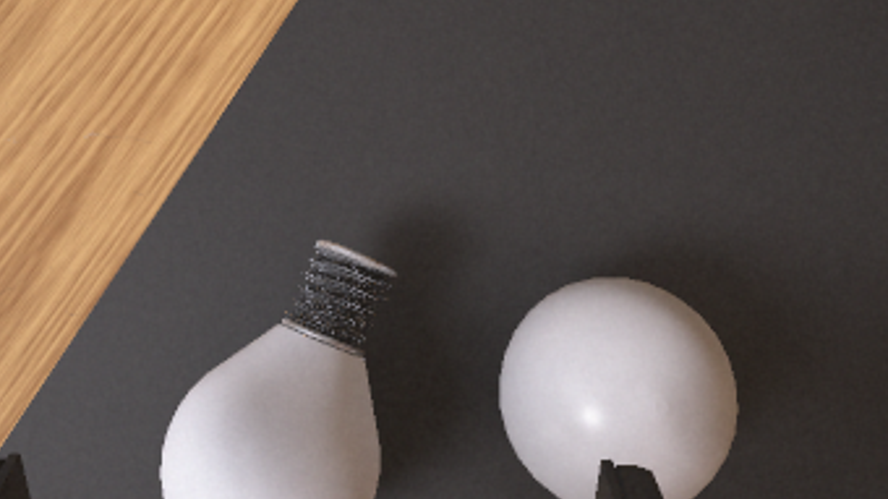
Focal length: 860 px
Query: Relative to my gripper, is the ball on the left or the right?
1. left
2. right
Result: 2. right
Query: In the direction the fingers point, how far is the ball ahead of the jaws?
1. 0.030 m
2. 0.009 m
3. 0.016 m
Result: 1. 0.030 m
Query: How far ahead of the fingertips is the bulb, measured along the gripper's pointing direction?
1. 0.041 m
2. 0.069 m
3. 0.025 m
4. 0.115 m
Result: 3. 0.025 m
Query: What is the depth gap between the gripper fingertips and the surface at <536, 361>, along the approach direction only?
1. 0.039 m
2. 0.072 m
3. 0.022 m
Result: 1. 0.039 m
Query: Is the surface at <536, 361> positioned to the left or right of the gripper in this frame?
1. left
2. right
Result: 2. right
